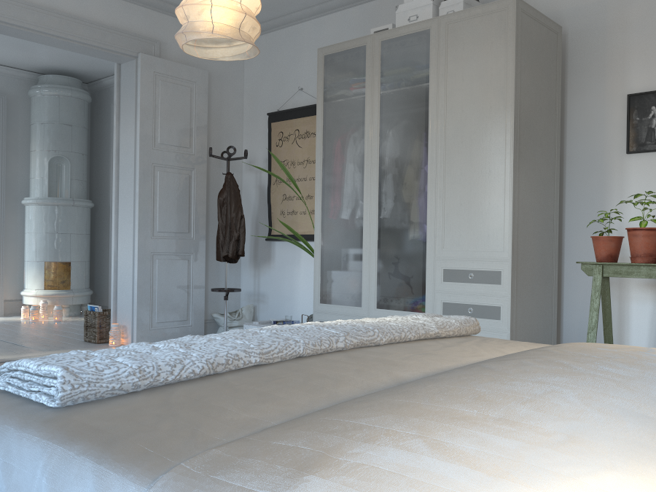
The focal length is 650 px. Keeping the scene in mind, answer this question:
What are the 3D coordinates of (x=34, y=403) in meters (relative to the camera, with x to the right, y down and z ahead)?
(-0.53, 0.28, 1.16)

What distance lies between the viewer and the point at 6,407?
3.76ft

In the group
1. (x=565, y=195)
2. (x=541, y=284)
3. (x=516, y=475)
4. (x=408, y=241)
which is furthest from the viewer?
(x=408, y=241)

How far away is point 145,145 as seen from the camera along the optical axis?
16.9 feet

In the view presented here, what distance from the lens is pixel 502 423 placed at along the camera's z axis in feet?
2.77

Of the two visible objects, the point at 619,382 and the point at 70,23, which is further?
the point at 70,23

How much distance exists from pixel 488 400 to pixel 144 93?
4.76 metres

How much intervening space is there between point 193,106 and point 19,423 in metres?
4.72

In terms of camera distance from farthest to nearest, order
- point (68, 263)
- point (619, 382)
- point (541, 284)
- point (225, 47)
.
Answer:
point (68, 263) → point (541, 284) → point (225, 47) → point (619, 382)

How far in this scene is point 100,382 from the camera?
114cm

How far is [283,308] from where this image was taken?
5628 mm

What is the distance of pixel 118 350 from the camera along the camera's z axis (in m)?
1.35

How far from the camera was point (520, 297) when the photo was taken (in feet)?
11.6

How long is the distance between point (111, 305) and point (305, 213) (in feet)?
5.83

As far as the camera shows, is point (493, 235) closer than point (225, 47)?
No

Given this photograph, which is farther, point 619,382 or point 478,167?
point 478,167

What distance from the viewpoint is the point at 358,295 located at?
256 inches

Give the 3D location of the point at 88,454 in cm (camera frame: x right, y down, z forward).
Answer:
(-34, 30, 92)

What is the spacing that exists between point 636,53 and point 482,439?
3.59 m

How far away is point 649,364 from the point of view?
120cm

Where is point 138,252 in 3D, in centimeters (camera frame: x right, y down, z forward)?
(-150, 5, 512)

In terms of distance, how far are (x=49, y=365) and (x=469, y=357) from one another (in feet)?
3.17

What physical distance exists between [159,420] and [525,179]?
115 inches
